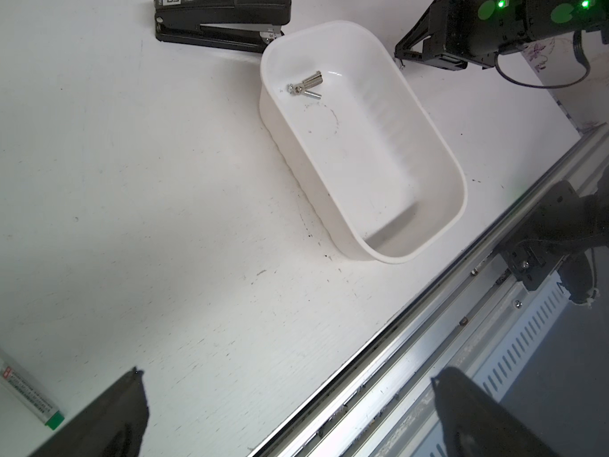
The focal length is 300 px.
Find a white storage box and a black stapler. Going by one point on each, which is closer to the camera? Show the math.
White storage box: at (366, 152), depth ≈ 37.6 cm
Black stapler: at (238, 18), depth ≈ 33.1 cm
Compare the depths: 33.1 < 37.6
Answer: black stapler
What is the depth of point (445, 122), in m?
0.435
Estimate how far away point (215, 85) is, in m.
0.339
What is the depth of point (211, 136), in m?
0.321
